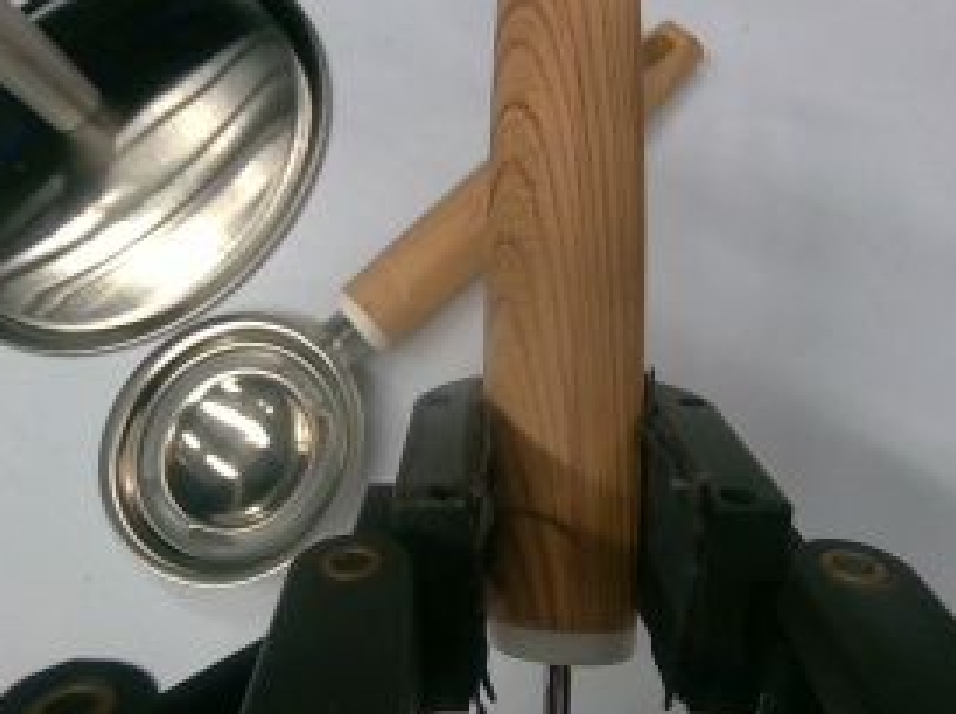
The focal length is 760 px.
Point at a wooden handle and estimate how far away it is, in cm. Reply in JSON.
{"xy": [562, 337], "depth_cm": 9.6}
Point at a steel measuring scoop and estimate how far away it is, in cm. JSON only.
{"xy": [232, 439], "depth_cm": 20.2}
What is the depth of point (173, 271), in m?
0.228
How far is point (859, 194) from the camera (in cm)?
19.9
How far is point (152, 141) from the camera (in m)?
0.240
